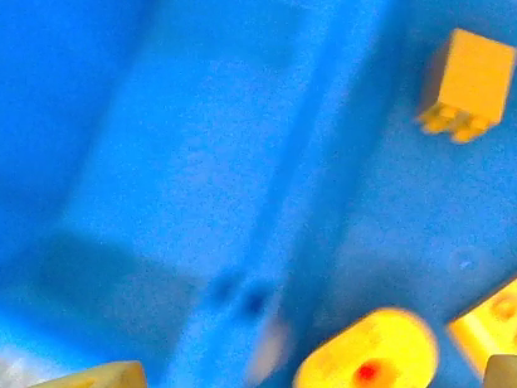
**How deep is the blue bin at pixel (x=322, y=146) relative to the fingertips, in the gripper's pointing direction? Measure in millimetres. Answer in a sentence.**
Projected onto the approach axis, the distance from the fingertips to the blue bin at pixel (x=322, y=146) comes to 75 millimetres.

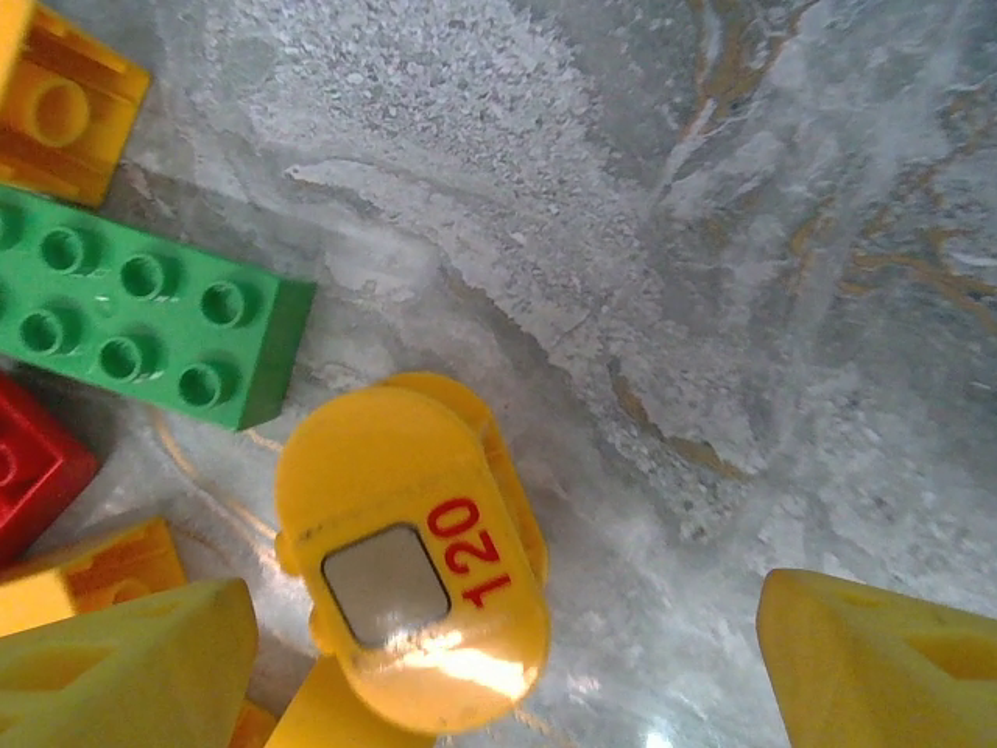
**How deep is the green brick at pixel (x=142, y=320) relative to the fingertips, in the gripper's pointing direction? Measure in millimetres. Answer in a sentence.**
Projected onto the approach axis, the distance from the fingertips to the green brick at pixel (x=142, y=320) comes to 40 millimetres.

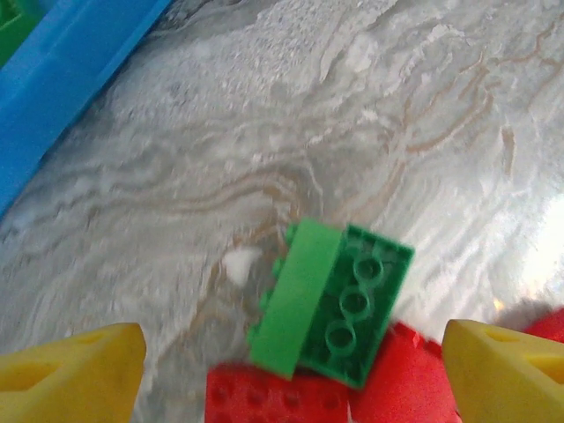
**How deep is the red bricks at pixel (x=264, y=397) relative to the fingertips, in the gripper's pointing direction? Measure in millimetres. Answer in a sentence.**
Projected onto the approach axis, the distance from the fingertips to the red bricks at pixel (x=264, y=397) comes to 32 millimetres.

